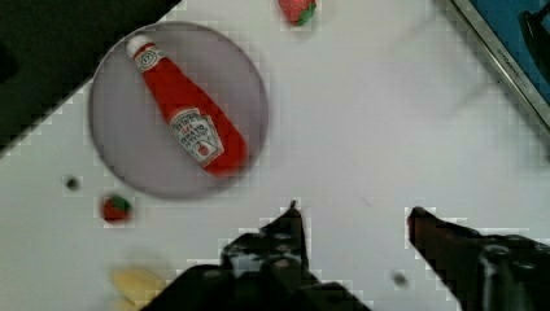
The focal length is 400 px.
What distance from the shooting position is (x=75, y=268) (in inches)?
23.18

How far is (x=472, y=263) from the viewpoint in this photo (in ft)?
0.403

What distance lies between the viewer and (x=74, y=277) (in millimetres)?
589

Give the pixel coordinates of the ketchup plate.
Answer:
(117, 149)

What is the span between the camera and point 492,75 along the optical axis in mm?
598

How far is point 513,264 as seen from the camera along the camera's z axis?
0.110 m

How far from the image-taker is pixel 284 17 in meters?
0.589

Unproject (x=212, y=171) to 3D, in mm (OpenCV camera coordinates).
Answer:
(-96, 28, 555)

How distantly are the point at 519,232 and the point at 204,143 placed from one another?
0.481m

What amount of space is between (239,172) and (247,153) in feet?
0.114

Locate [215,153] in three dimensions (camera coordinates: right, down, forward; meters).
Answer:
(-0.089, 0.003, 0.548)

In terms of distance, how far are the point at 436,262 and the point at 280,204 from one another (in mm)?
447

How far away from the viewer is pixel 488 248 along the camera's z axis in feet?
0.410

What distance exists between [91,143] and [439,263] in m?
0.554

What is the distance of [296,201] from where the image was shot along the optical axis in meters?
0.593
